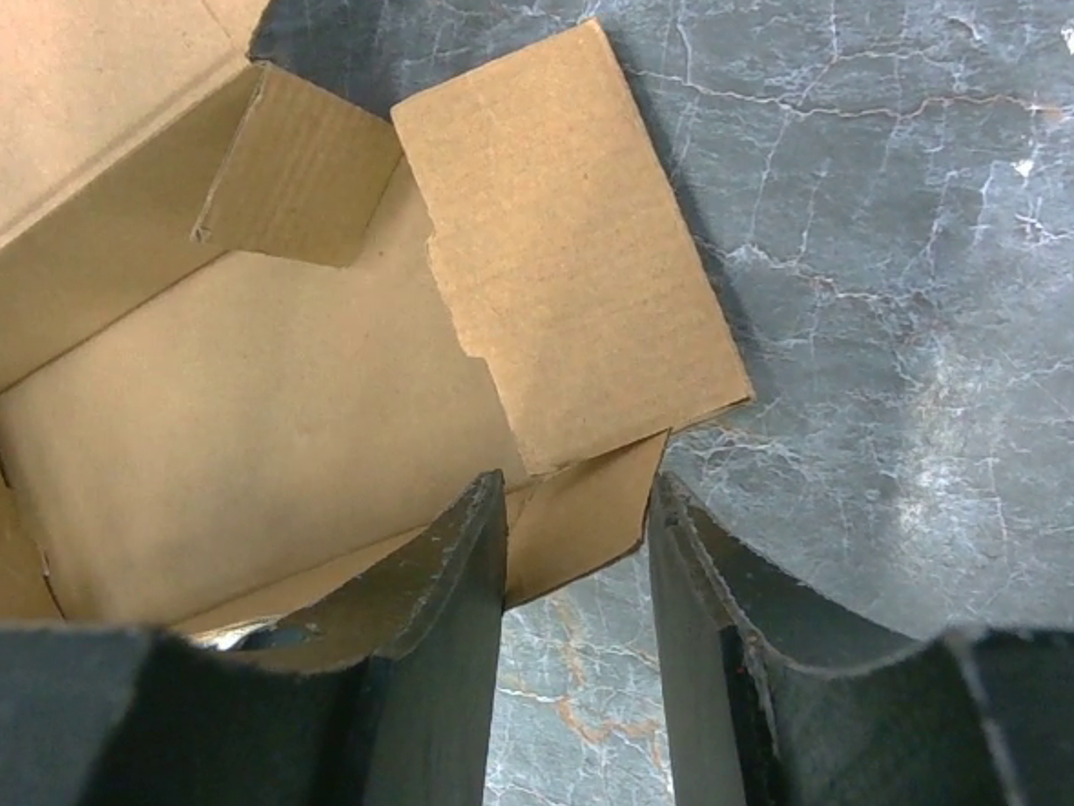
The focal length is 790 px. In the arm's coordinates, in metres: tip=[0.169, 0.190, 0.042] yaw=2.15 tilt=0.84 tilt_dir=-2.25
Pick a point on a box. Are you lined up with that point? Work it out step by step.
Box: at (221, 305)
Where the gripper would land if it went straight down: (598, 473)
Offset right in the picture ≈ -0.112 m
Offset up in the picture ≈ 0.035 m
Picture right, in the arm's axes = (cos(yaw), sin(yaw)) = (cos(2.15), sin(2.15)) = (-0.547, 0.837)
Picture up, in the arm's axes = (-sin(yaw), cos(yaw)) = (-0.837, -0.547)
Move = offset right × picture right + offset up × picture up = -0.112 × (-0.547, 0.837) + 0.035 × (-0.837, -0.547) = (0.032, -0.113) m
Goal = tip + move = (0.169, 0.190) + (0.032, -0.113) = (0.201, 0.077) m
Length of the move = √(0.032² + (-0.113)²) = 0.117 m
Lined up (within 0.02 m)? 0.117 ≥ 0.02, so no
